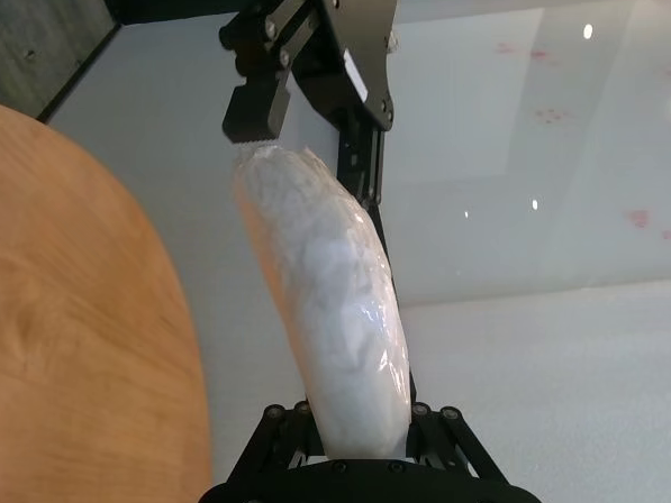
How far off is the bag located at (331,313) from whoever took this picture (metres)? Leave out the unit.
0.133
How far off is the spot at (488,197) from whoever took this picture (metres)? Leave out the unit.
0.971
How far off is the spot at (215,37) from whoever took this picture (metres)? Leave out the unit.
1.885
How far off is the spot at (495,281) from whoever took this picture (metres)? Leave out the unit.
0.796
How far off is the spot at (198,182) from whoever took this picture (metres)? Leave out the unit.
1.127
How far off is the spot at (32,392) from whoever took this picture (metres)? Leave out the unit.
0.279
